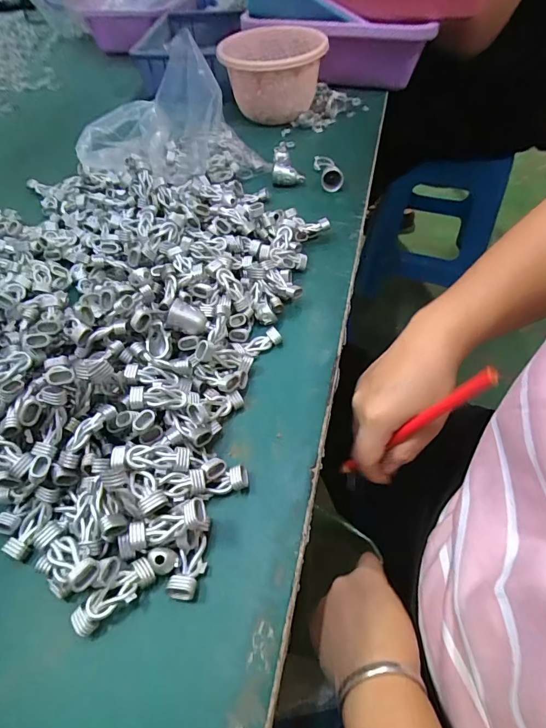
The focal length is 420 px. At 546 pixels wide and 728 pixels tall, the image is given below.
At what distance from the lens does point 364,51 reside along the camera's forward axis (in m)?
0.60

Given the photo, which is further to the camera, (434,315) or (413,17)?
(413,17)

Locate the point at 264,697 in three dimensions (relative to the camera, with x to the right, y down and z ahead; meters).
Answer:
(-0.004, 0.162, 0.203)

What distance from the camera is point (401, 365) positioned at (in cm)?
32.5

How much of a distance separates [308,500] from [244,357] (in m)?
0.12

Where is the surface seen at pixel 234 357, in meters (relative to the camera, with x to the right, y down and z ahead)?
(-0.029, -0.005, 0.324)

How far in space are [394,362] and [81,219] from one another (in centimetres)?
36.8

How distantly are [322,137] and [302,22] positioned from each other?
187 mm

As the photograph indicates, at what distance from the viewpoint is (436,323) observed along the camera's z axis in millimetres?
326

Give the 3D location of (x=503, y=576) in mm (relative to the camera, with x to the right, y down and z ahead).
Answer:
(113, 104, 205)

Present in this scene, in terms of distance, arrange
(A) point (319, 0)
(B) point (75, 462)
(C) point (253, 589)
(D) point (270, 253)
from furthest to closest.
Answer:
(A) point (319, 0) > (D) point (270, 253) > (B) point (75, 462) > (C) point (253, 589)

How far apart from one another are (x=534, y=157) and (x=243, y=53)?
149.5 centimetres

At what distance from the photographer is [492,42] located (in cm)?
74.3

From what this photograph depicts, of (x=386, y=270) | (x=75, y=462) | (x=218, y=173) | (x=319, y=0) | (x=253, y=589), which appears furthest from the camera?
(x=386, y=270)

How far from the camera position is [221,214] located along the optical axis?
405 millimetres

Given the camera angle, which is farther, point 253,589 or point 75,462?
point 75,462

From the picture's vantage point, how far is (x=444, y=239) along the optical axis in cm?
152.0

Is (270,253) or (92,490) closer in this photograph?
(92,490)

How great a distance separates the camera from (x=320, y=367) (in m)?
0.33

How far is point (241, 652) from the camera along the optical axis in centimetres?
21.5

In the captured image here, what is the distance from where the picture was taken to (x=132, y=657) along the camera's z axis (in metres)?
0.22

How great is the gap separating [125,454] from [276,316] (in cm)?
17.5

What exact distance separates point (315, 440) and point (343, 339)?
101mm
